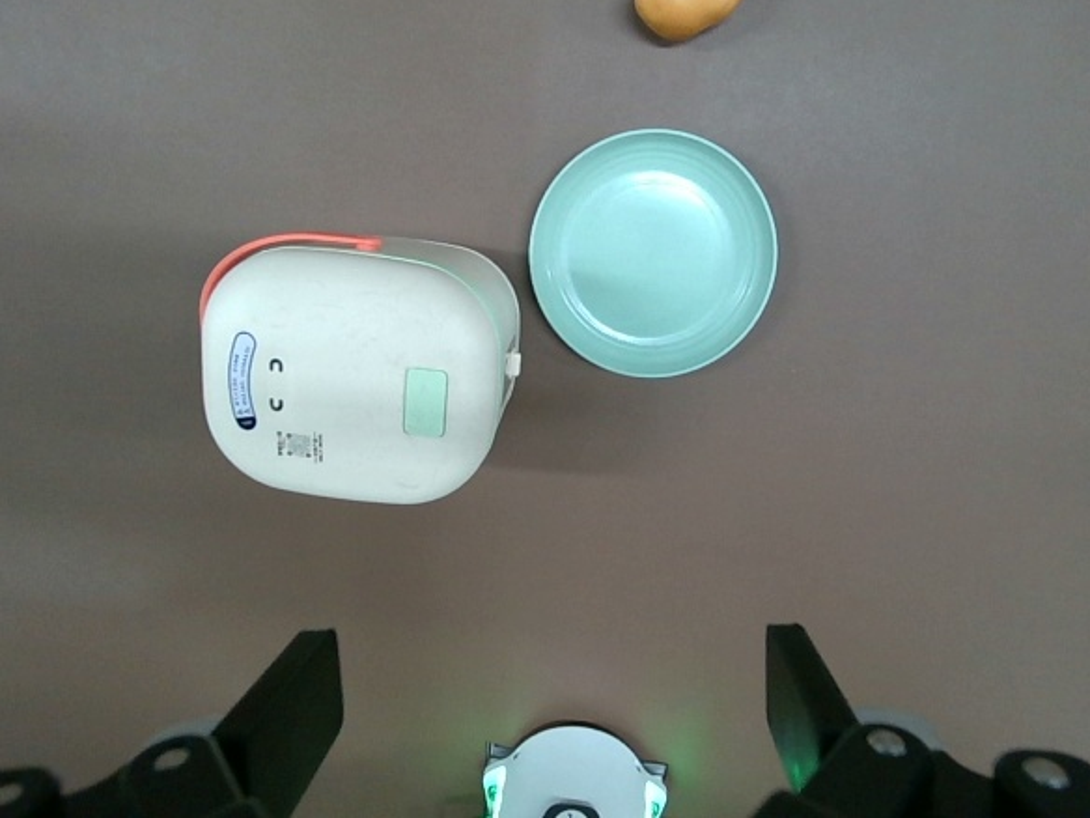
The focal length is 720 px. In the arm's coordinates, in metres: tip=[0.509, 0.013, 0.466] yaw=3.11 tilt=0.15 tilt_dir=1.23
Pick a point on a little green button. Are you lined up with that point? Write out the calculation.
Little green button: pixel (424, 406)
Going straight down, the gripper lands at: (620, 286)
Error right in the picture ≈ -0.117 m
Error up in the picture ≈ -0.045 m
Picture right, in the arm's axes = (cos(yaw), sin(yaw)) = (cos(3.11), sin(3.11)) = (-1.000, 0.032)
Picture up, in the arm's axes = (-sin(yaw), cos(yaw)) = (-0.032, -1.000)
Move = error right * picture right + error up * picture up = -0.117 * (-1.000, 0.032) + (-0.045) * (-0.032, -1.000) = (0.118, 0.041) m
Goal = tip + move = (0.509, 0.013) + (0.118, 0.041) = (0.627, 0.054) m
Length of the move = sqrt(0.118^2 + 0.041^2) = 0.125 m
Lined up (within 0.02 m)? 0.125 >= 0.02, so no
